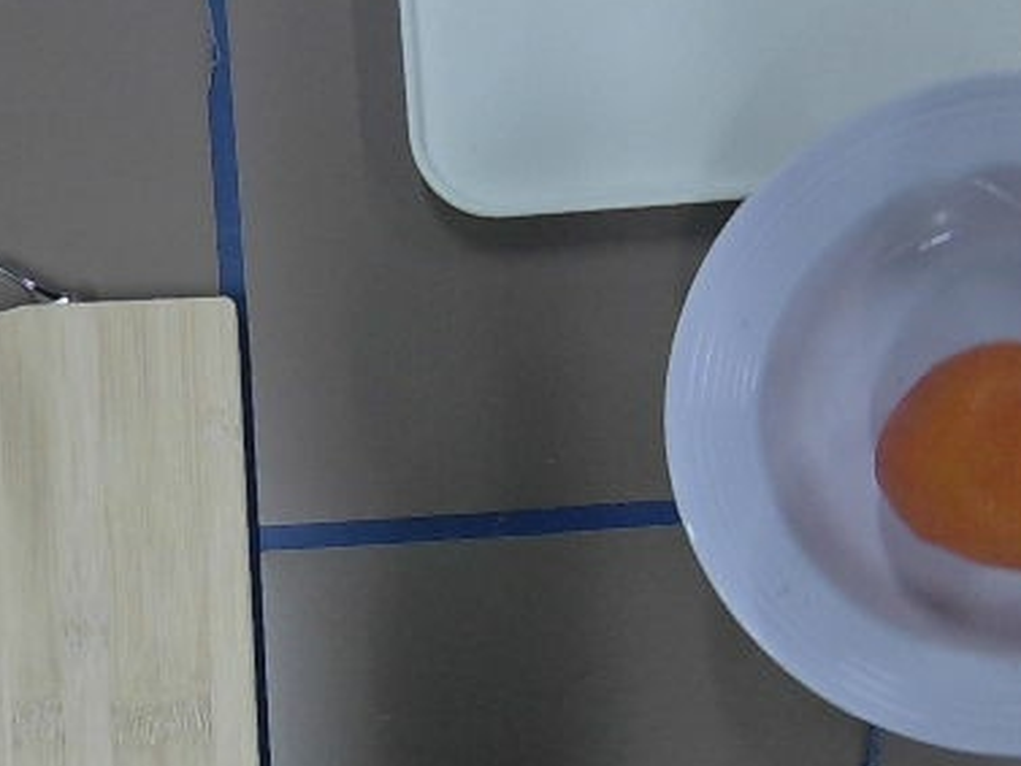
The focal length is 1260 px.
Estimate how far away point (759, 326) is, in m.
0.443
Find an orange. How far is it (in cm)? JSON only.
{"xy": [1014, 456], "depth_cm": 42.5}
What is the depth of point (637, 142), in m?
0.491
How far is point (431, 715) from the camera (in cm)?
49.5
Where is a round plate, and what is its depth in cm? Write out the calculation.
Pixel: (1003, 207)
Endpoints: (928, 93), (928, 740)
Size in the image = 740 − 93 = 647 px
Real size ≈ 22.9 cm
Depth = focal length × real size / size in the image = 1260 × 22.9 / 647 = 44.6 cm
